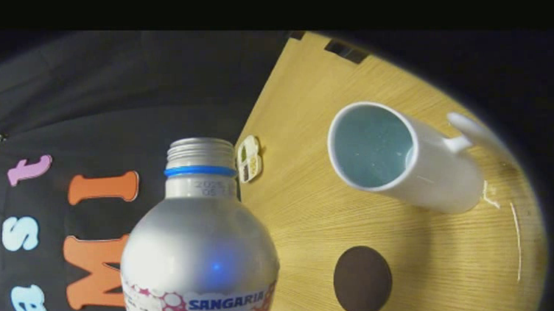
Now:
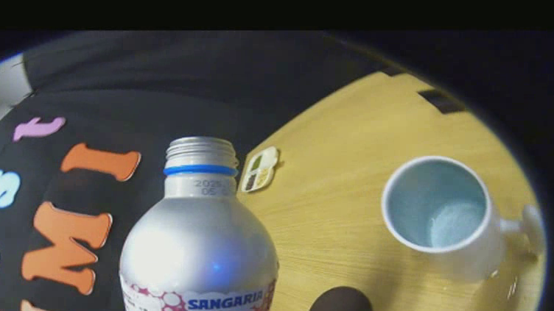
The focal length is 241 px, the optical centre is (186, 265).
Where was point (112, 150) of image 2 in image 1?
[109, 174]
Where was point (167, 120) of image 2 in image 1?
[147, 135]
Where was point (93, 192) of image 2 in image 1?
[108, 218]
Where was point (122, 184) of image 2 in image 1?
[130, 204]
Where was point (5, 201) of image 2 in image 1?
[30, 243]
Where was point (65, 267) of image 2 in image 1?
[108, 291]
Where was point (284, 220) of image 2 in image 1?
[286, 199]
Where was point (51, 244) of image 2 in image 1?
[88, 273]
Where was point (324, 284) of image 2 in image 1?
[338, 249]
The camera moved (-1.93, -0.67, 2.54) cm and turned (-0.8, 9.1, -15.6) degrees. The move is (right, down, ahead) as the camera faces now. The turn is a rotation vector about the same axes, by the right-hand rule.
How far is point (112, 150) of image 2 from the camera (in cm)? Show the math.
In image 1: (109, 174)
Lens distortion: too large to triangulate
Depth ≈ 60.1 cm
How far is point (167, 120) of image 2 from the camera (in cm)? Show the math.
In image 1: (147, 135)
Lens distortion: too large to triangulate
Depth ≈ 59.9 cm
